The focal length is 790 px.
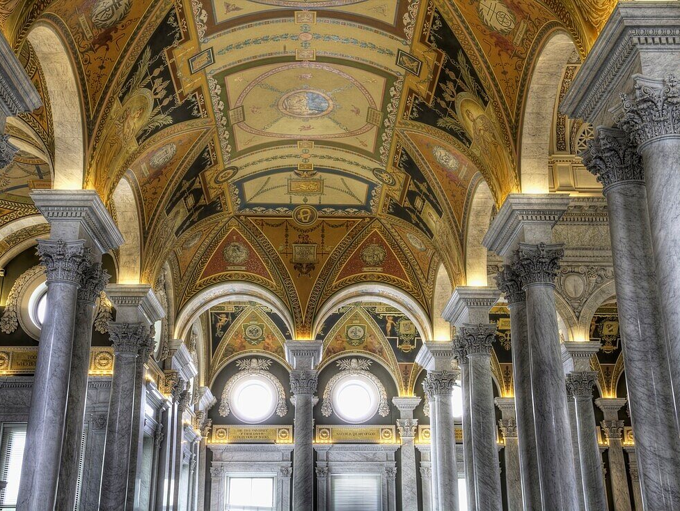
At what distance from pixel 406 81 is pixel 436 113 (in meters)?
0.80

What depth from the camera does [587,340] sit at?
17382mm

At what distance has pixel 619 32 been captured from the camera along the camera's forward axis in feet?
26.0

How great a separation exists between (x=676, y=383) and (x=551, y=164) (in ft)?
27.5

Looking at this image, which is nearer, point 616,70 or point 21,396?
point 616,70

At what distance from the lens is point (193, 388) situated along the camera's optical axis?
2536 cm

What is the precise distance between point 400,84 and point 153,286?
677 centimetres

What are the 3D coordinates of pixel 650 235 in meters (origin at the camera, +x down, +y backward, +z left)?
(-0.20, -8.00, -3.12)

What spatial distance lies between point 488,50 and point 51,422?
8199mm

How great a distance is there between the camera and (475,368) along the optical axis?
15245 millimetres

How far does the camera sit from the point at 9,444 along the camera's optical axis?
18.2 m

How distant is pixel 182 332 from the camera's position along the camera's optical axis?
68.8 feet

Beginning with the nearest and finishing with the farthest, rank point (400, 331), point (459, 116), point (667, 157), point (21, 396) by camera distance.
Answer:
point (667, 157) < point (459, 116) < point (21, 396) < point (400, 331)

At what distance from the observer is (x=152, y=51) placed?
12534 mm

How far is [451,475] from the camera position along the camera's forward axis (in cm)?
1830

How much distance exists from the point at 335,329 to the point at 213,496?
6.87 m

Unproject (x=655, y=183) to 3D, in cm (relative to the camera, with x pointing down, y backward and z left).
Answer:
(-67, -741, -294)

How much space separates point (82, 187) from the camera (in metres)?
11.8

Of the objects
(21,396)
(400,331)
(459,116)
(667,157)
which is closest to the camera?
(667,157)

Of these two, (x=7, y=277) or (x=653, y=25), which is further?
(x=7, y=277)

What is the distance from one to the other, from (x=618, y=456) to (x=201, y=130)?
1533 cm

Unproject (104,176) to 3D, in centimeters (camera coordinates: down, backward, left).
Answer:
(-127, -1261, 379)

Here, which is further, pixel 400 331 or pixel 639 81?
pixel 400 331
